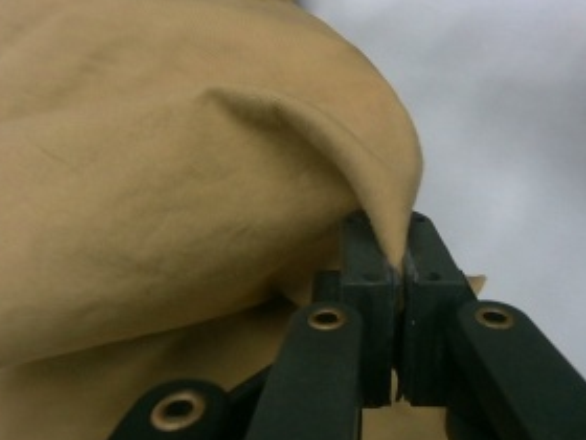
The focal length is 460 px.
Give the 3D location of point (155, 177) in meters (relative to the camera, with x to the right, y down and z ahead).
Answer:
(-0.029, -0.009, 0.102)

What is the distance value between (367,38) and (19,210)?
0.21 metres

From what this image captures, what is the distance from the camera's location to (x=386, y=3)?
0.27 meters

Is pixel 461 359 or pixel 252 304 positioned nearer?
pixel 461 359

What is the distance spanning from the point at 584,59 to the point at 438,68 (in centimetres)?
9.1

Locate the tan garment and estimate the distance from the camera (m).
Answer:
(111, 172), 0.102 m

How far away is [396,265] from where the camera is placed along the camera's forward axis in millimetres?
86

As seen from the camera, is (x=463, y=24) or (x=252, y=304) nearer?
(x=252, y=304)

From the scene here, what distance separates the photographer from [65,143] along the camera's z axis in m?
0.10

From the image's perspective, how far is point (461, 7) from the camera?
0.27 m

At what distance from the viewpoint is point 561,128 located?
0.705ft

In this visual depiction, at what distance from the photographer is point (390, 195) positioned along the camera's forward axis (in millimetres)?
96

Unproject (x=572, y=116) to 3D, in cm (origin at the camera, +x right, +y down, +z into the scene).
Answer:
(14.5, -5.4, 22.0)

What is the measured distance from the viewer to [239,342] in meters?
0.16

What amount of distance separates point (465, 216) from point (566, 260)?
0.144 ft

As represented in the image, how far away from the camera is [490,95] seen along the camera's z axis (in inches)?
8.97

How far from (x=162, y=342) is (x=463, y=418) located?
0.361 ft

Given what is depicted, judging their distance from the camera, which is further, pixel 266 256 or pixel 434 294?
pixel 266 256
